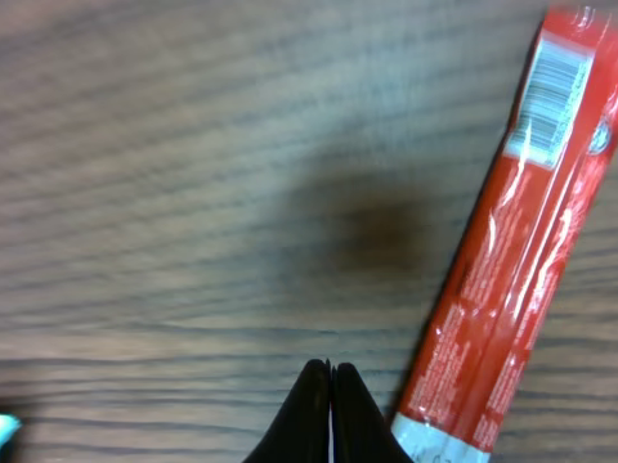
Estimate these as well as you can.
Input: How far is pixel [249, 395] from me, looking through this camera? Tell me briefly.
Output: Looking through the camera, pixel [249, 395] is about 14.0 cm away.
Input: How far is pixel [543, 214] from me, looking through this camera? Tell me briefly.
Output: Looking through the camera, pixel [543, 214] is about 11.4 cm away.
Input: How far is pixel [74, 109] from me, looking through this camera? Tell me briefly.
Output: Looking through the camera, pixel [74, 109] is about 13.6 cm away.
Input: How far is pixel [110, 58] from me, looking through this camera? Tell me briefly.
Output: Looking through the camera, pixel [110, 58] is about 13.3 cm away.
Input: How far is pixel [196, 50] from me, looking through this camera? Tell me briefly.
Output: Looking through the camera, pixel [196, 50] is about 12.9 cm away.
Input: How far is pixel [77, 419] from me, looking through this camera? Tell me briefly.
Output: Looking through the camera, pixel [77, 419] is about 14.9 cm away.
Input: how about pixel [207, 40], is it farther than 7.8 cm from the camera
Output: Yes.
